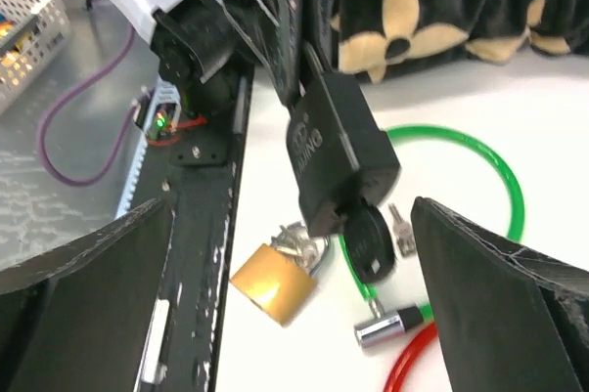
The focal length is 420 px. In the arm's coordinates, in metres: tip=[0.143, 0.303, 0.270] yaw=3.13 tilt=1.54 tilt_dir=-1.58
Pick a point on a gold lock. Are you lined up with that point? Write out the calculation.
Gold lock: at (275, 283)
Where the gripper would land if lowered vertically: (316, 365)
Offset right in the image ~ -0.036 m
Offset up in the image ~ 0.067 m
Image right, in the arm's axes = (cos(yaw), sin(yaw)) = (cos(3.13), sin(3.13)) = (-1.000, 0.012)
Image up, in the arm's axes = (-sin(yaw), cos(yaw)) = (-0.012, -1.000)
Move = offset right * image right + offset up * image up = -0.036 * (-1.000, 0.012) + 0.067 * (-0.012, -1.000) = (0.035, -0.067) m
Goal = tip + move = (0.143, 0.303) + (0.035, -0.067) = (0.178, 0.236) m
Length of the move = sqrt(0.035**2 + (-0.067)**2) = 0.076 m
Lined up (within 0.02 m)? 0.076 >= 0.02, so no
